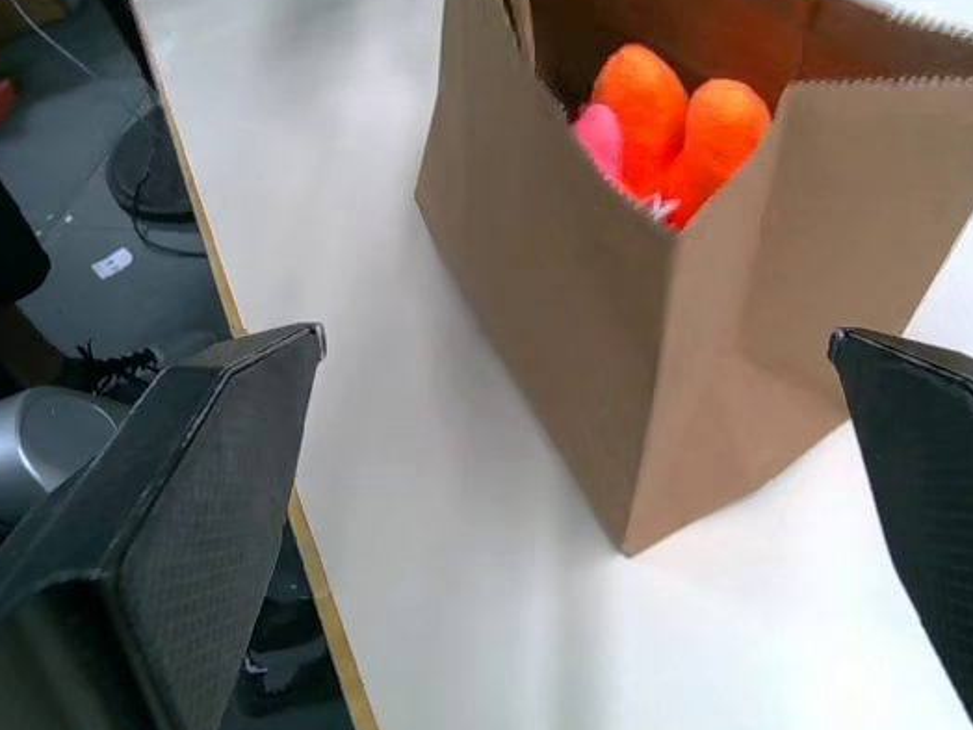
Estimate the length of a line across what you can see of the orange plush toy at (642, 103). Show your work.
True size ≈ 4.4 cm
Edge pixels: (622, 49), (666, 167)
Apparent size = √((666 - 622)² + (167 - 49)²) = 126 px
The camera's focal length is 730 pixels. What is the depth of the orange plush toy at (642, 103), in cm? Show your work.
Depth = focal length × true size / apparent size = 730 × 4.4 / 126 = 25.5 cm
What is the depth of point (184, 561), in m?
0.063
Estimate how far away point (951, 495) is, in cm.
7.3
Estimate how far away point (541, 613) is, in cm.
21.8
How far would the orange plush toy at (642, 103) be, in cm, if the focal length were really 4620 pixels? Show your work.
Depth = focal length × true size / apparent size = 4620 × 4.4 / 126 = 161.3 cm
